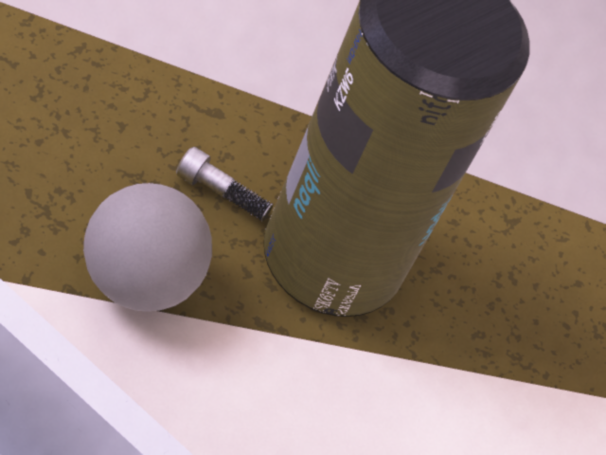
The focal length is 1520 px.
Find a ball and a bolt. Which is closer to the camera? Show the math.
Ball: pixel (148, 247), depth ≈ 48.7 cm
Bolt: pixel (221, 183), depth ≈ 54.7 cm
Comparison: 48.7 < 54.7
Closer to the camera: ball
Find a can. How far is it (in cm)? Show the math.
Position in the image: (390, 146)
Edges: (312, 114), (462, 176)
Size in pixels = √((462 - 312)² + (176 - 114)²) = 162 px
Actual size ≈ 5.2 cm
Depth = focal length · actual size / size in pixels = 1520 · 5.2 / 162 = 48.8 cm
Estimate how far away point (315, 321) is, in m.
0.536
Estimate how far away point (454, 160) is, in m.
0.464
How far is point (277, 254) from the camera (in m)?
0.529
